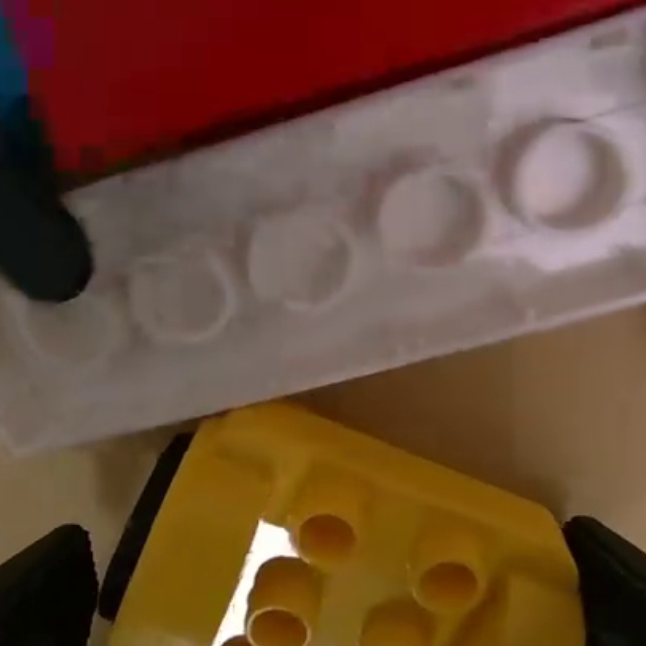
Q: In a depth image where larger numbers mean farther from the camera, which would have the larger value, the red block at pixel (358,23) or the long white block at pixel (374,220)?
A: the long white block
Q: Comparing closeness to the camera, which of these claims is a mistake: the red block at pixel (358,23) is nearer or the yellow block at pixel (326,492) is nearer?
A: the yellow block is nearer
